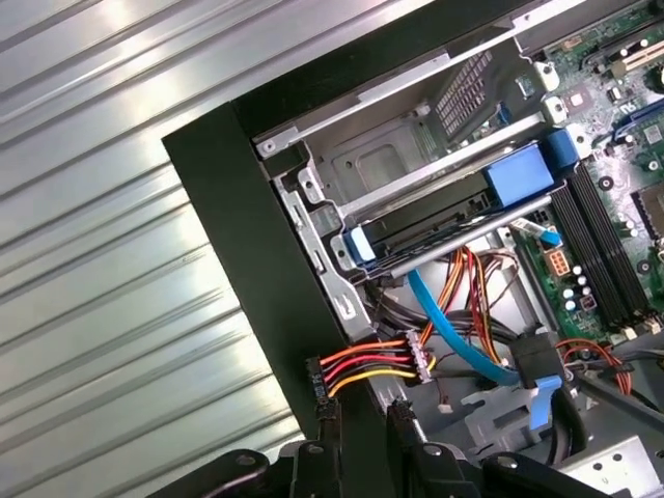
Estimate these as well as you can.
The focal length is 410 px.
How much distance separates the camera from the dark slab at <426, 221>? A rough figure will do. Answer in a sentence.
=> The dark slab at <426, 221> appears at a camera distance of 198 millimeters.
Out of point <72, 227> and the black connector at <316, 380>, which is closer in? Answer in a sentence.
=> In the depth comparison of point <72, 227> and the black connector at <316, 380>, the closer one is the black connector at <316, 380>.
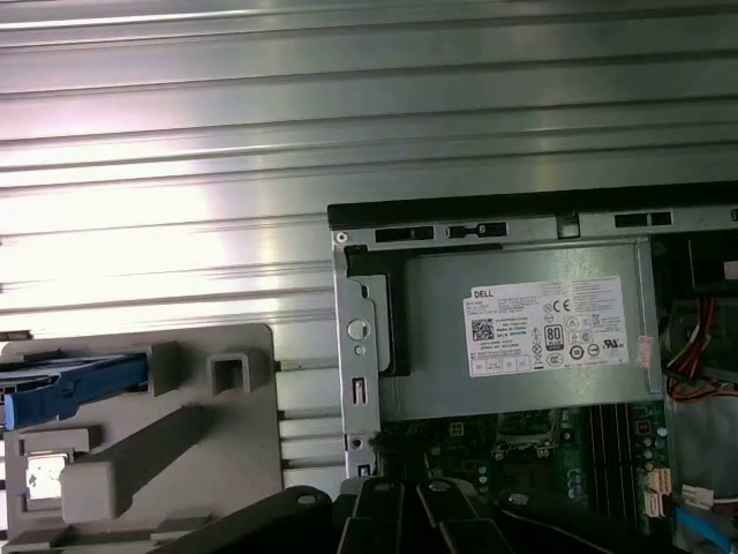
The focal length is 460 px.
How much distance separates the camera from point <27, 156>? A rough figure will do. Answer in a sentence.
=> Point <27, 156> appears at a camera distance of 378 millimeters.
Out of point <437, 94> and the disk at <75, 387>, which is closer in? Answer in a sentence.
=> In the depth comparison of point <437, 94> and the disk at <75, 387>, the closer one is the disk at <75, 387>.
